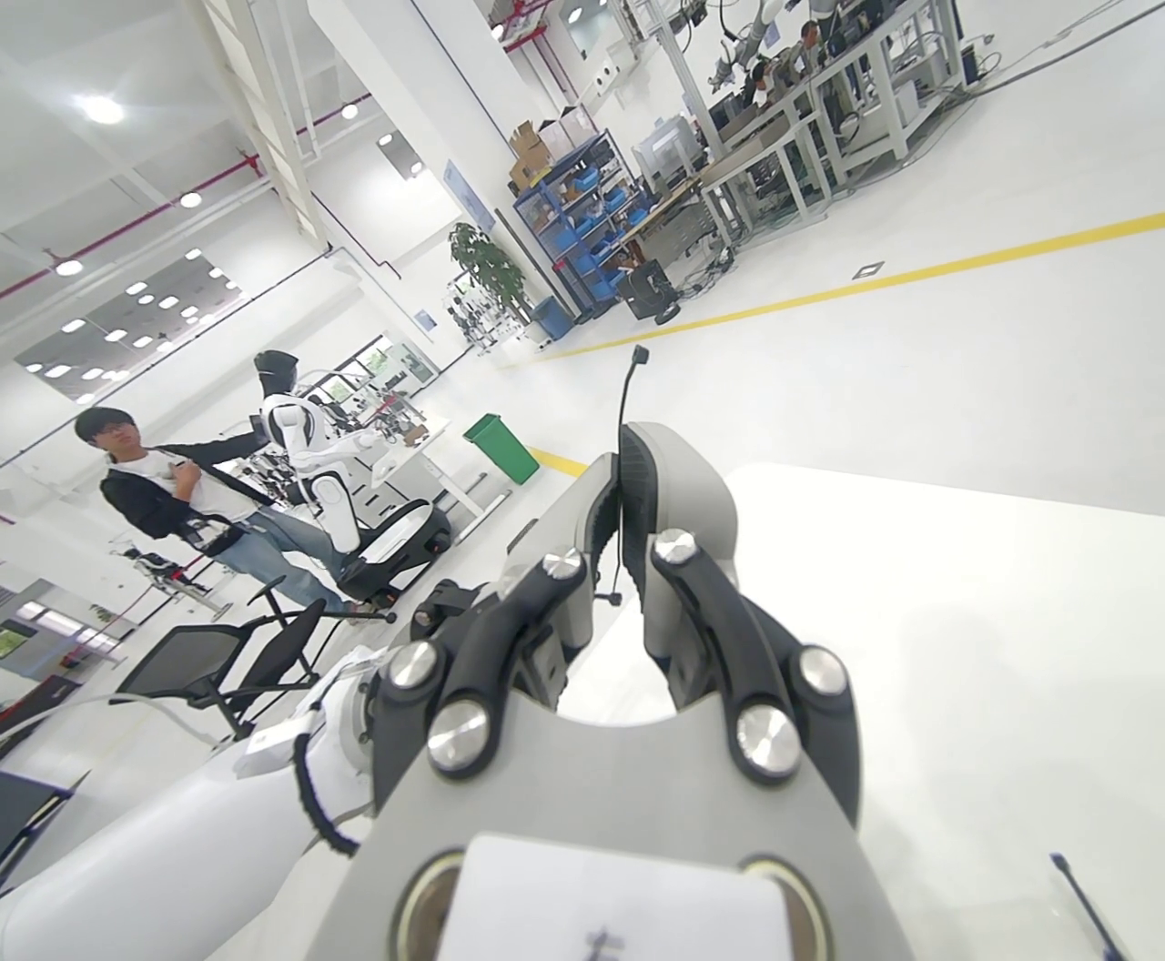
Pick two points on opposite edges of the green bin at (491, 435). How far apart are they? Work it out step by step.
True span ~ 48.7 cm
Opposite edges: (477, 422), (530, 475)
Apparent span = sqrt((530 - 477)**2 + (475 - 422)**2) = 75 px
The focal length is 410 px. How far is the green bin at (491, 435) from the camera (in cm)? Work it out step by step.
Depth = focal length * true span / apparent span = 410 * 48.7 / 75 = 266.2 cm
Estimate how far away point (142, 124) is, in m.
4.31
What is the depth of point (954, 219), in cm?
200.1
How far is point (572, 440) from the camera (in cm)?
280.1
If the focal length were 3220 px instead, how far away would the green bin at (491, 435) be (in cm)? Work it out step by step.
Depth = focal length * true span / apparent span = 3220 * 48.7 / 75 = 2090.9 cm
